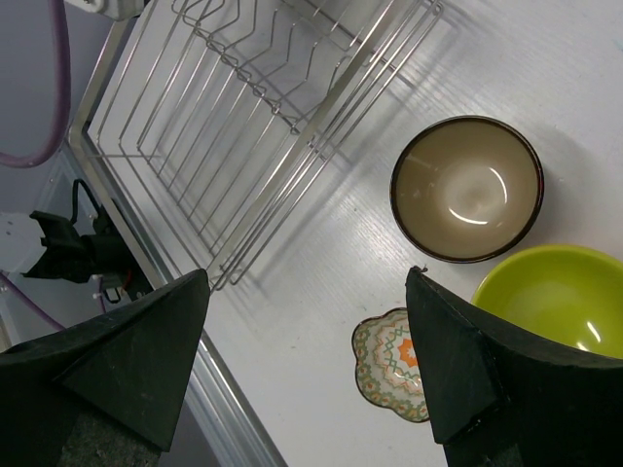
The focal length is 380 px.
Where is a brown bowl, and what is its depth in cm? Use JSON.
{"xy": [468, 187], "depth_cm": 33.3}
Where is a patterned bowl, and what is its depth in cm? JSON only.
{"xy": [385, 370], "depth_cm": 37.5}
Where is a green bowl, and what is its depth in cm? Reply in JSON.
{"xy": [557, 291], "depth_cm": 26.8}
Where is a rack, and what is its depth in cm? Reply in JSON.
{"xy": [232, 99], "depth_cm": 49.4}
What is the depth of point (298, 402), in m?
0.447
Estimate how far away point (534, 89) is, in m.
0.311
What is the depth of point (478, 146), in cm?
31.0
